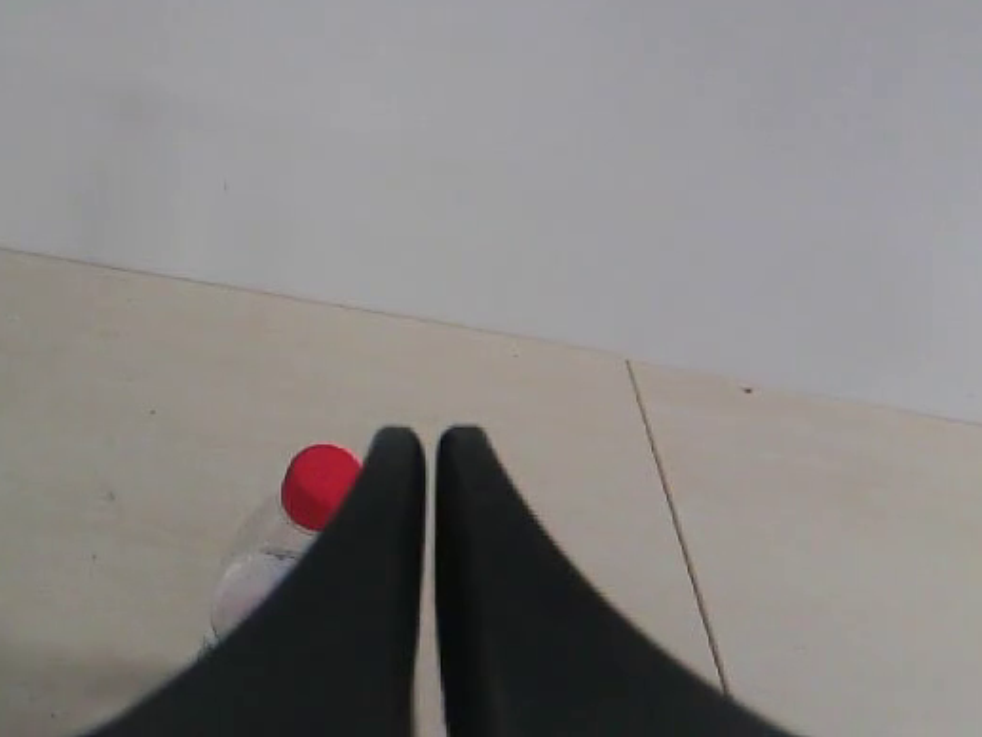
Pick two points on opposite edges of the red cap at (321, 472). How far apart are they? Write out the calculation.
Real span ≈ 3.6 cm
Opposite edges: (296, 523), (335, 445)
Apparent span = √((335 - 296)² + (523 - 445)²) = 87 px
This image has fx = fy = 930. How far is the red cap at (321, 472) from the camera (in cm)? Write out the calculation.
Depth = focal length · real span / apparent span = 930 · 3.6 / 87 = 38.5 cm
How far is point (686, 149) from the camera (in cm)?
72.3
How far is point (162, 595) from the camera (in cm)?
56.6
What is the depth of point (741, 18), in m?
0.66
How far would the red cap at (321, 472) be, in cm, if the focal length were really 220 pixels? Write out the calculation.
Depth = focal length · real span / apparent span = 220 · 3.6 / 87 = 9.1 cm
